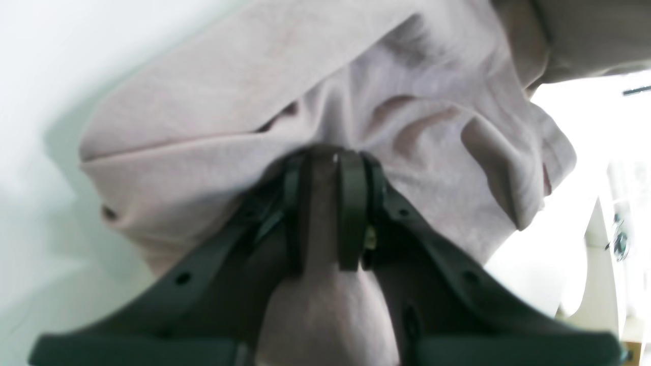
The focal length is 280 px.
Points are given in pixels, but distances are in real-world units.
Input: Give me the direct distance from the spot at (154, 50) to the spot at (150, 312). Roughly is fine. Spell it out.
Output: four inches
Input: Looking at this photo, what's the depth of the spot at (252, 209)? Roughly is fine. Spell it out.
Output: three inches
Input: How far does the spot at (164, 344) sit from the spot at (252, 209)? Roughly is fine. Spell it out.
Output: two inches
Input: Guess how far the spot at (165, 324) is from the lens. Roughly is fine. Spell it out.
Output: two inches
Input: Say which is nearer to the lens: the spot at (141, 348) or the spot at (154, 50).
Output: the spot at (141, 348)
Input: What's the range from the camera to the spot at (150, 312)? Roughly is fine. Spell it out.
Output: two inches
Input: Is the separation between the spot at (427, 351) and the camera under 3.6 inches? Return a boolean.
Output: true
